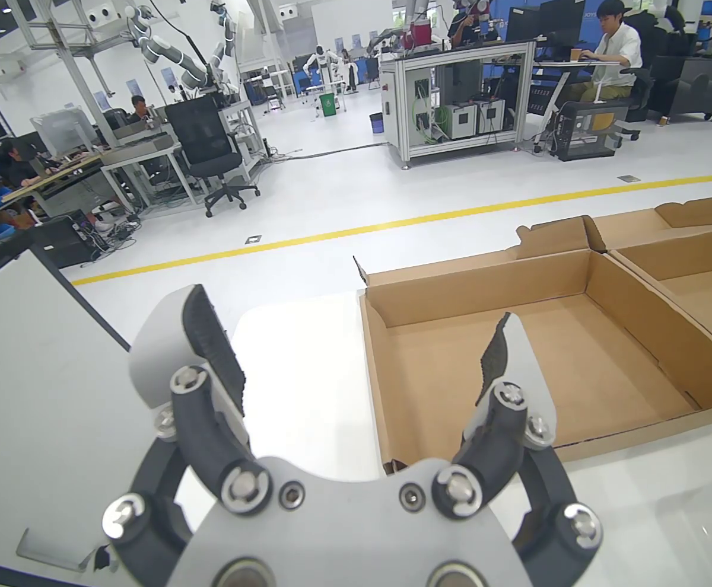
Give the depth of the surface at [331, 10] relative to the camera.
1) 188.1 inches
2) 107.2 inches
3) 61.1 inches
1
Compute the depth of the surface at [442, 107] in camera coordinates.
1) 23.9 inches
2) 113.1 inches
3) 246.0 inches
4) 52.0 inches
2
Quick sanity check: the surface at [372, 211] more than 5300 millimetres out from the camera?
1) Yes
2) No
2
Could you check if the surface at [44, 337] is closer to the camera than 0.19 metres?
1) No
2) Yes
1
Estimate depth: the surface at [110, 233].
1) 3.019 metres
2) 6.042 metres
1
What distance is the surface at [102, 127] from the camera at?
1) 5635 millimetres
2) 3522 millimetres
2
